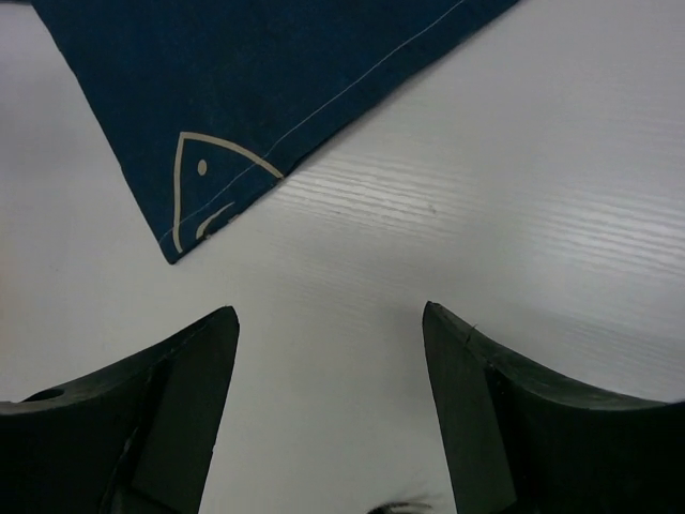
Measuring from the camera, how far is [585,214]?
21.2 cm

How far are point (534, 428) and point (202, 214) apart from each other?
27.6cm

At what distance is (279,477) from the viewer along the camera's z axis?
288mm

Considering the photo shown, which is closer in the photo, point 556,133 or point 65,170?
point 556,133

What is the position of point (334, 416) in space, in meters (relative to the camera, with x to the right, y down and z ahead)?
(-0.006, 0.100, 0.270)

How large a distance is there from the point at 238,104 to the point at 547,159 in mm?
199

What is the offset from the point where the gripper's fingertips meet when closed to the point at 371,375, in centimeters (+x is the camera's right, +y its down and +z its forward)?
(2.2, 5.1, 11.0)

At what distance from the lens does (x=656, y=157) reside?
200 millimetres

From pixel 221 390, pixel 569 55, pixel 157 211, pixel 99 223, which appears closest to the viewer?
pixel 221 390

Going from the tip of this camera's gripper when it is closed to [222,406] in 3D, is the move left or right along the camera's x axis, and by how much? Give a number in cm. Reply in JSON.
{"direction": "left", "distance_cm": 3.3}

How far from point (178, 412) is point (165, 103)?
0.922 feet

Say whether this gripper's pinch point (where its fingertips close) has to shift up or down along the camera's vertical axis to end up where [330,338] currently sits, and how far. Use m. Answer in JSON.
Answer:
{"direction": "down", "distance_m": 0.031}

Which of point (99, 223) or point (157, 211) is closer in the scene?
point (157, 211)

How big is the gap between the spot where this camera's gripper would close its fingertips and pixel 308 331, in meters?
0.129

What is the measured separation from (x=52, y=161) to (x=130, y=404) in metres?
0.379

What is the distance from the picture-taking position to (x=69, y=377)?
1.208 feet

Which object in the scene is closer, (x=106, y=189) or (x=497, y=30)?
(x=497, y=30)

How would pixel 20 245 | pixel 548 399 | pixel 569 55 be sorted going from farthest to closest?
pixel 20 245, pixel 569 55, pixel 548 399

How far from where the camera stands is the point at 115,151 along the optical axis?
1.104 feet

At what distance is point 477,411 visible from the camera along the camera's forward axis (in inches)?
3.68

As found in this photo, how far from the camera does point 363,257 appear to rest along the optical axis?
25.8 cm

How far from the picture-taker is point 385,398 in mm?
256

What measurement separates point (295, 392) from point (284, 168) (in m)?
0.147

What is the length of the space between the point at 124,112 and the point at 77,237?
0.114 m

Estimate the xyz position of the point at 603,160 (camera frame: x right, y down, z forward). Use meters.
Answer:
(0.129, -0.050, 0.208)

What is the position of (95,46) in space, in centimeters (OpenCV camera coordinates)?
(-20.4, -17.5, 34.2)

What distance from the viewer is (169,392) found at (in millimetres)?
94
